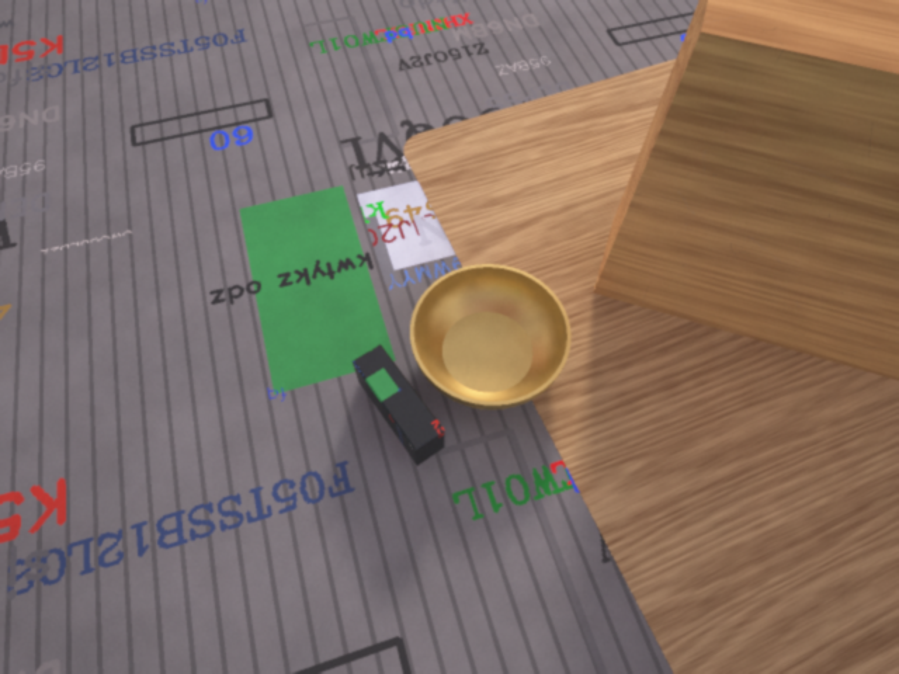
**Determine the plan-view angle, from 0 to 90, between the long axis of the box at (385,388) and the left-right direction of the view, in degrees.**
54 deg

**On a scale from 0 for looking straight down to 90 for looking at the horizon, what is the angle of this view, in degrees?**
28 deg

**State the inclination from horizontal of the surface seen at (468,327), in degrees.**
0 deg

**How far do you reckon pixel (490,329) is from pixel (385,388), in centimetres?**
8 cm

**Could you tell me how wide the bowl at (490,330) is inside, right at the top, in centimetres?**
8 cm

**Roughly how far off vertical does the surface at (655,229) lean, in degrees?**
0 deg

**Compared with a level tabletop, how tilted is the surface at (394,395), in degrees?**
0 deg

